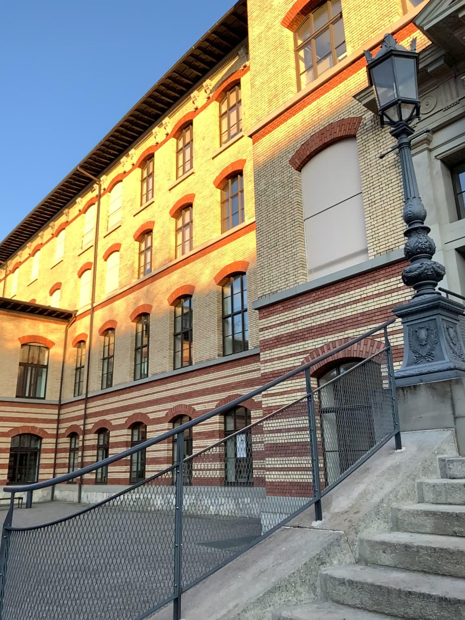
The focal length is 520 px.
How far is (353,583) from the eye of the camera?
2617 millimetres

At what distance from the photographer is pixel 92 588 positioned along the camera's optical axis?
261cm

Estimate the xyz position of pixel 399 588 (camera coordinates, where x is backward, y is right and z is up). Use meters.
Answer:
(-2.47, 0.81, -1.37)

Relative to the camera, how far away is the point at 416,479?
3531mm

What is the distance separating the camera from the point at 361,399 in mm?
3740

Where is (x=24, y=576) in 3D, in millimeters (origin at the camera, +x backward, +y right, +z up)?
(-2680, -1076, -1418)

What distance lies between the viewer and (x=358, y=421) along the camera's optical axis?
3662 mm

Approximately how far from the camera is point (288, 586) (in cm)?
274

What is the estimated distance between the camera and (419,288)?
4.86 metres

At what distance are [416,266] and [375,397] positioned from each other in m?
1.59

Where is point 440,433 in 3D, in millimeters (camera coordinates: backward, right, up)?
(-4051, 1642, -1021)

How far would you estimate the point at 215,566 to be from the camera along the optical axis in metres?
2.93

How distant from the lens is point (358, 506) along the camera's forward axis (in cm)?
326

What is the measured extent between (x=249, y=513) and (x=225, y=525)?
0.54 feet
